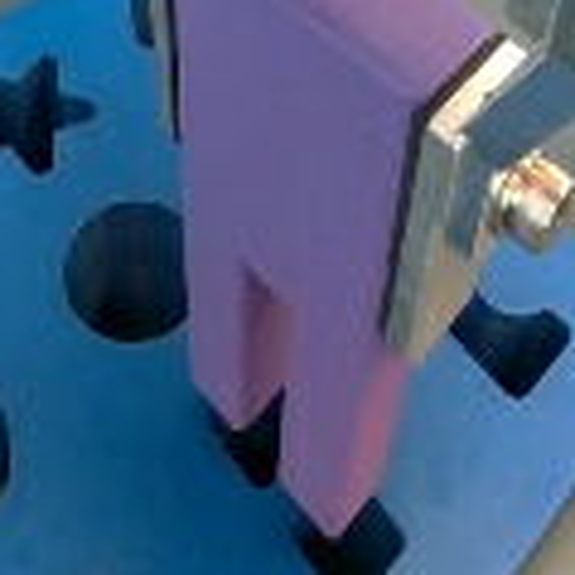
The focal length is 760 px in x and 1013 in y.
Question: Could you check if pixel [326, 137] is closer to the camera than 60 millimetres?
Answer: No

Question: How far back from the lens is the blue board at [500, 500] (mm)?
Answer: 203

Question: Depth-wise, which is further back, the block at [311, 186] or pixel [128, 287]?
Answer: pixel [128, 287]

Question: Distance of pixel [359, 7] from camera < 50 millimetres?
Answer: No

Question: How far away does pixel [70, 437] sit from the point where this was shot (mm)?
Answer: 198

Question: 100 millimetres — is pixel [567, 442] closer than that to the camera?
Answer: No

